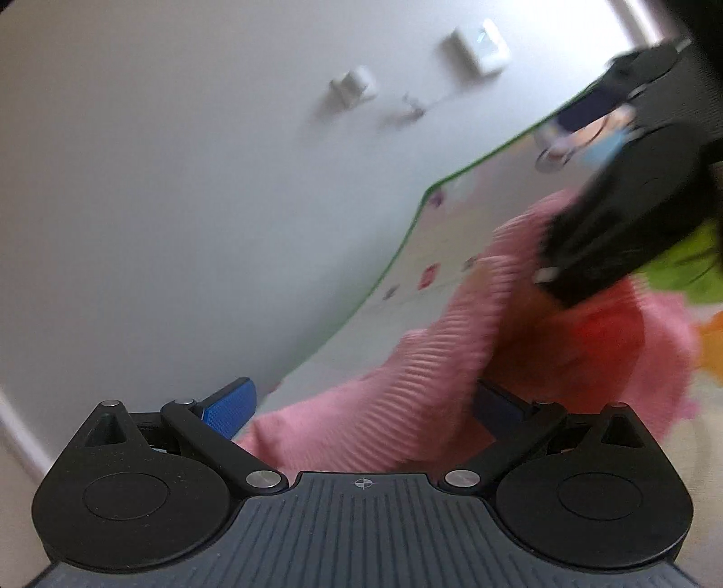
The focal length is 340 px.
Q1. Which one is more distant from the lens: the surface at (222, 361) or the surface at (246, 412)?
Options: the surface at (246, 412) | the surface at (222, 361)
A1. the surface at (222, 361)

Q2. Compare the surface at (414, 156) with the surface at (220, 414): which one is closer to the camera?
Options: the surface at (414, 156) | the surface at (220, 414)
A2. the surface at (220, 414)

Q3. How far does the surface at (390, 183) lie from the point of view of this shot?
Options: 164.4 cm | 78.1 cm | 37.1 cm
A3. 78.1 cm

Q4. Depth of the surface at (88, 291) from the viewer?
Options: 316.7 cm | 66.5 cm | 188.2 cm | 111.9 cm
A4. 66.5 cm

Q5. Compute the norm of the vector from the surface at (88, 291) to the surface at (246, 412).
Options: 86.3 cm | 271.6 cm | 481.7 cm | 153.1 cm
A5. 86.3 cm

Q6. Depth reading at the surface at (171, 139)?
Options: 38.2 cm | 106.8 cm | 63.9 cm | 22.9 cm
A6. 63.9 cm

